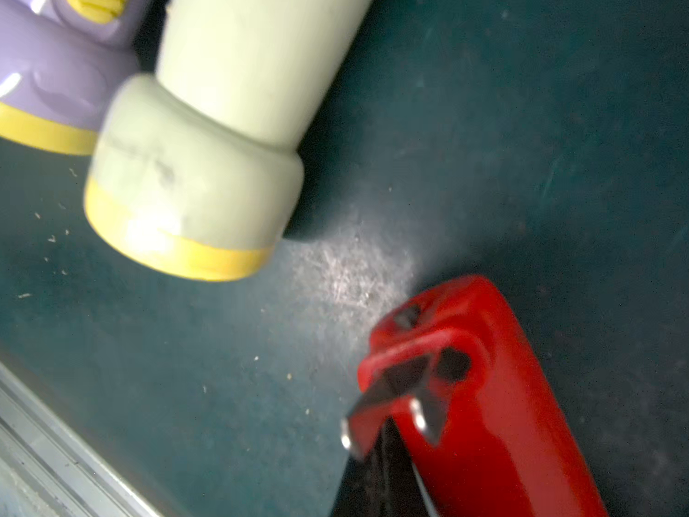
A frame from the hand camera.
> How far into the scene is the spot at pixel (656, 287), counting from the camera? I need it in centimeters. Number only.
7.0
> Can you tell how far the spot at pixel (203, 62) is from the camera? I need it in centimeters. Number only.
6.4
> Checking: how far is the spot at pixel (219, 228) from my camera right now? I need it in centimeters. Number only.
7.2
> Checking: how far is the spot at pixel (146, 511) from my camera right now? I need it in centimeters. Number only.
17.9
